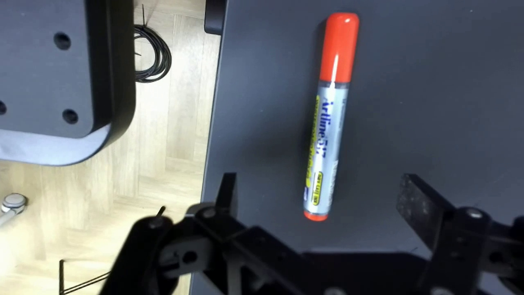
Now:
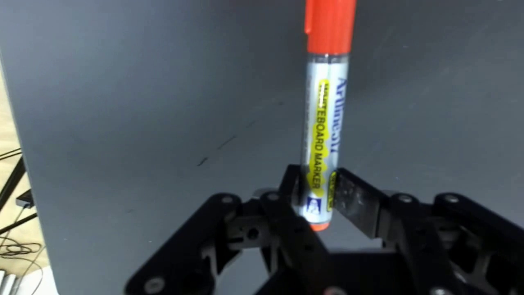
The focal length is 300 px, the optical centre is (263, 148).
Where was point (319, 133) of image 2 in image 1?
moved
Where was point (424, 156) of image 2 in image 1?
out of view
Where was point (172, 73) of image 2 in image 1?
[358, 179]
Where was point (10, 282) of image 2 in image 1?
out of view
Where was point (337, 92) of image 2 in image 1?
moved
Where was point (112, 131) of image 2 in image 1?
hidden
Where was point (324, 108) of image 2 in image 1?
moved
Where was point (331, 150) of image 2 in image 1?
moved
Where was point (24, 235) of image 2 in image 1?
out of view
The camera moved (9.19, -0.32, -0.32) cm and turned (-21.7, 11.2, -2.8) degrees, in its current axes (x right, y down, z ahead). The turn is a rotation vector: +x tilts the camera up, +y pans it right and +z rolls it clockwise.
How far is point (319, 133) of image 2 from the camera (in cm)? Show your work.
Same point in image 1: it moved, so can't triangulate
Estimated depth ≈ 14.0 cm
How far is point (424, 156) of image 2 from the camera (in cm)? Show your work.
Same point in image 1: out of view, so can't triangulate
Estimated depth ≈ 31.7 cm
